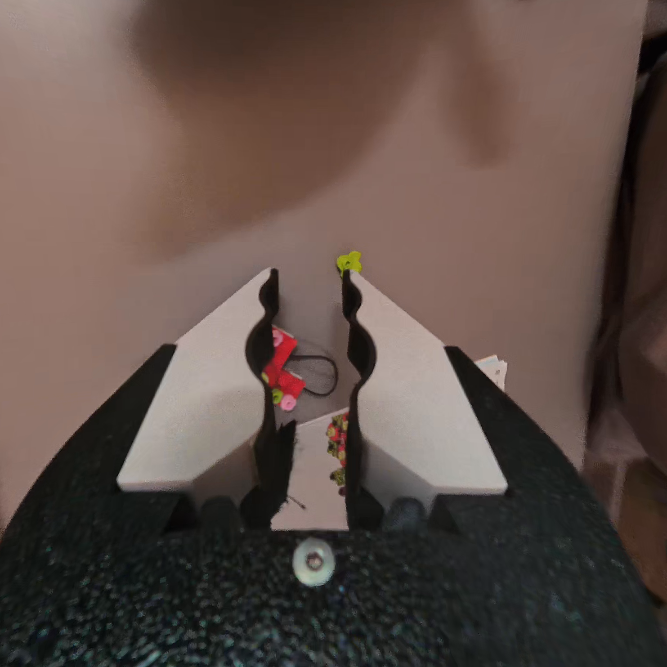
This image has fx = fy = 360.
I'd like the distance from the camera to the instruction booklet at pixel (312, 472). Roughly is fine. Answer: about 0.21 metres
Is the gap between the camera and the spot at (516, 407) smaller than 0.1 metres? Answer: yes
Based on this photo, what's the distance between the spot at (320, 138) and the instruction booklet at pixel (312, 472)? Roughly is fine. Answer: about 0.17 metres
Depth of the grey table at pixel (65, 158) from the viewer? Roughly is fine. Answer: about 0.13 metres
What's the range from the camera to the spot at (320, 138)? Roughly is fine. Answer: about 0.16 metres
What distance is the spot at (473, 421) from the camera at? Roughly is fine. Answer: about 0.08 metres
